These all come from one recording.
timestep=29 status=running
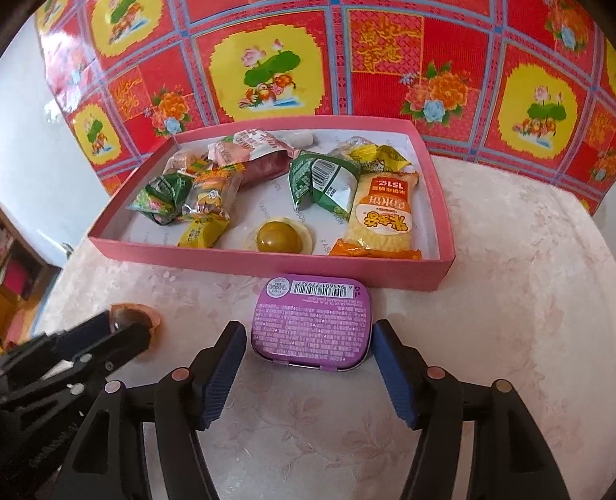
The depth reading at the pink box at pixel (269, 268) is 135 mm.
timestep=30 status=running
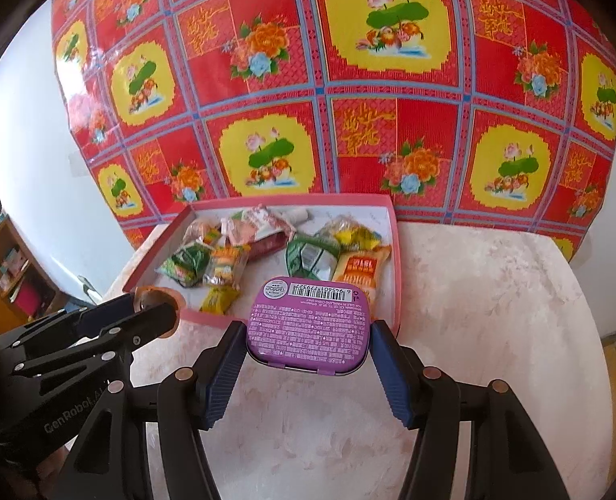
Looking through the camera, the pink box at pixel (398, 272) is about 187 mm away.
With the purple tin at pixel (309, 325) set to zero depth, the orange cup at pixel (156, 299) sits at 31 mm.
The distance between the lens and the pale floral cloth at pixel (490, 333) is 158 mm.
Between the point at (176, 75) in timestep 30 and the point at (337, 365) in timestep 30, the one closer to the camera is the point at (337, 365) in timestep 30.
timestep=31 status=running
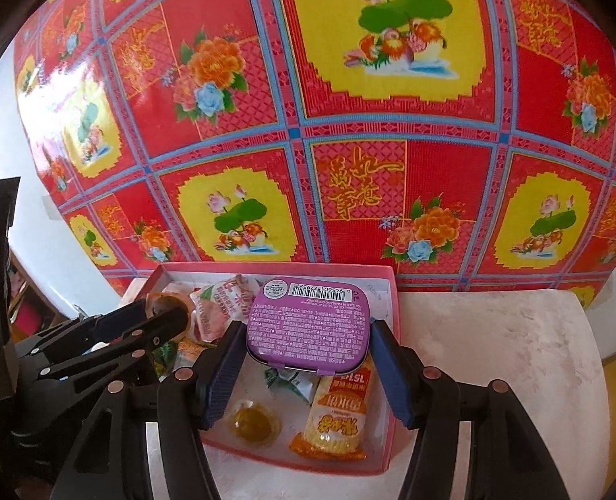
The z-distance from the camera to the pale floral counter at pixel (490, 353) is 155 mm.
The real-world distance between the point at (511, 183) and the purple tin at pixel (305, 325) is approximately 178 mm.
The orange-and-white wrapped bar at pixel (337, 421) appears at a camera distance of 129 mm.
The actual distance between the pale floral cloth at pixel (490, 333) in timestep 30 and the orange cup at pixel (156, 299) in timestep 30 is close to 258 mm.
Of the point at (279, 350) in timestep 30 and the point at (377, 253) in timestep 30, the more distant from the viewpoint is the point at (377, 253) in timestep 30.
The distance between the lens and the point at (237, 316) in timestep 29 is 135 mm.
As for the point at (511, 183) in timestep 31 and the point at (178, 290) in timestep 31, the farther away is the point at (178, 290) in timestep 31.
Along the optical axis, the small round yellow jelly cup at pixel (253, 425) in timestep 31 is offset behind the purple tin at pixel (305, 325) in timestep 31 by 31 mm.
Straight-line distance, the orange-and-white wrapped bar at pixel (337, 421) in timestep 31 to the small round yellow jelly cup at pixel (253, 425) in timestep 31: 61 mm.
